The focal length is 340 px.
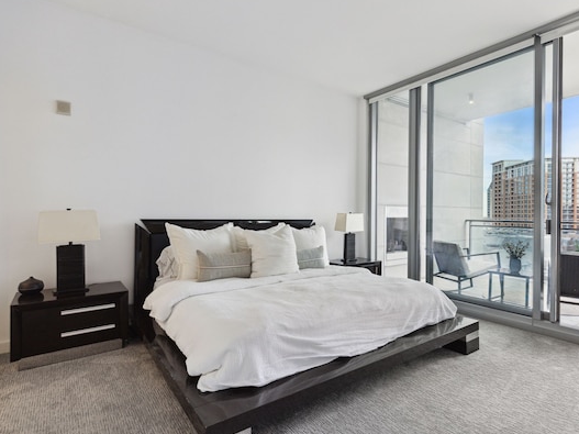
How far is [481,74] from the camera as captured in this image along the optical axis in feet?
12.0

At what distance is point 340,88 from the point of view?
461 cm

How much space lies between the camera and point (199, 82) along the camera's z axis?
358 cm

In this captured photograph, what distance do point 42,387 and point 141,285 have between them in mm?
1029

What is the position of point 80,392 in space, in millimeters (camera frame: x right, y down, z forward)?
(-1280, 1080, 2085)

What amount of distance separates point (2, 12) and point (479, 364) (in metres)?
4.54

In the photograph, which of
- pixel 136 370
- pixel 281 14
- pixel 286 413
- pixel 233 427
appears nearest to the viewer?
pixel 233 427

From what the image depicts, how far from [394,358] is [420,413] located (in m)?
0.35

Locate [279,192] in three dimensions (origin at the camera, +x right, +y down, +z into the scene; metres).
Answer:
(-0.12, -0.30, 4.16)

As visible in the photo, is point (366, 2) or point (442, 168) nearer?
point (366, 2)

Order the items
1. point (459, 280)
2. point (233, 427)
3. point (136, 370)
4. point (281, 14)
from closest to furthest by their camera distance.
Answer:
1. point (233, 427)
2. point (136, 370)
3. point (281, 14)
4. point (459, 280)

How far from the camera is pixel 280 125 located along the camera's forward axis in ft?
13.7

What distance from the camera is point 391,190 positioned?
4.72 metres

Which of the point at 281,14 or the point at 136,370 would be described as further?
the point at 281,14

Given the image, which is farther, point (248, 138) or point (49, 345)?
point (248, 138)

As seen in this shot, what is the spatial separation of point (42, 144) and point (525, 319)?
462 cm

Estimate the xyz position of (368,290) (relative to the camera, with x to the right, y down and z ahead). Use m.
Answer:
(0.57, 0.53, 2.42)

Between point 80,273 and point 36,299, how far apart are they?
32cm

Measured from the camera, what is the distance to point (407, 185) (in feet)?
14.6

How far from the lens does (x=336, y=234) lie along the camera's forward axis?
4.72 m

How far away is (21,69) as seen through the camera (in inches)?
109

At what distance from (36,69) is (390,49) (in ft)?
10.7

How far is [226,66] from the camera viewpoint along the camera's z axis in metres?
3.75
